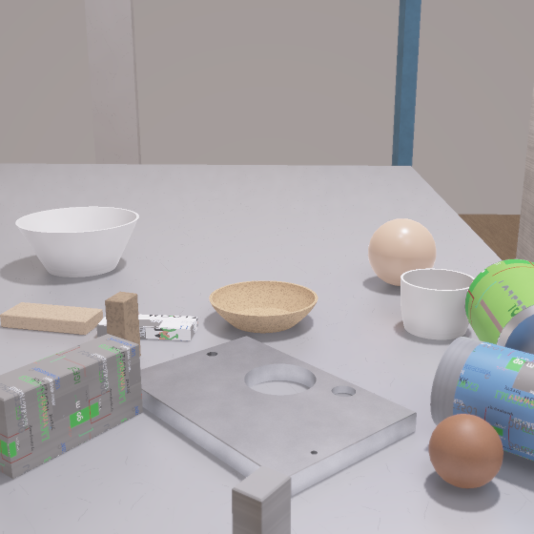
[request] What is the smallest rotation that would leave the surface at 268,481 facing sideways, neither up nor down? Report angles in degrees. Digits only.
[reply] 90
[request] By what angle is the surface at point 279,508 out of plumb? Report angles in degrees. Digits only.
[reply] 0
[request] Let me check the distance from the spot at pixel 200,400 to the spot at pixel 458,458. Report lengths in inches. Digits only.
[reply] 7
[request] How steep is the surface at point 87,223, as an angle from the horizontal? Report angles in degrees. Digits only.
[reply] 63
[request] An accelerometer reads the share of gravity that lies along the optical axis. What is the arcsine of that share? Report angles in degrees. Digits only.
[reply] 16
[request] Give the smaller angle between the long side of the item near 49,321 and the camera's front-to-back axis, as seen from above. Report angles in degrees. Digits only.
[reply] 77
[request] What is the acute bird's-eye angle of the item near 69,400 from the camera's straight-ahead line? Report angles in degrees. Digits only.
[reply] 37
